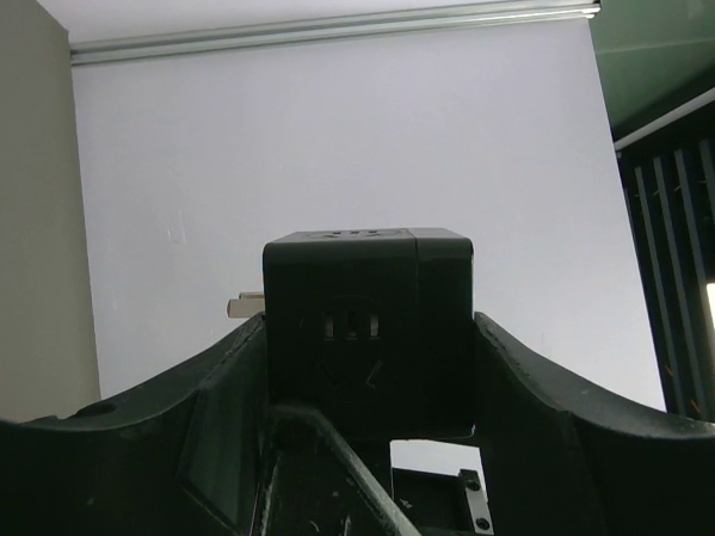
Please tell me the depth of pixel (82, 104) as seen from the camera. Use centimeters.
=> 81.6 cm.
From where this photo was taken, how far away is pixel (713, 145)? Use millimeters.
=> 1969 mm.
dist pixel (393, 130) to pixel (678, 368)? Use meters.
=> 2.225 m.
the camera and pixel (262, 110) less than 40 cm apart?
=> No.
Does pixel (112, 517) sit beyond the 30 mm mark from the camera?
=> Yes.
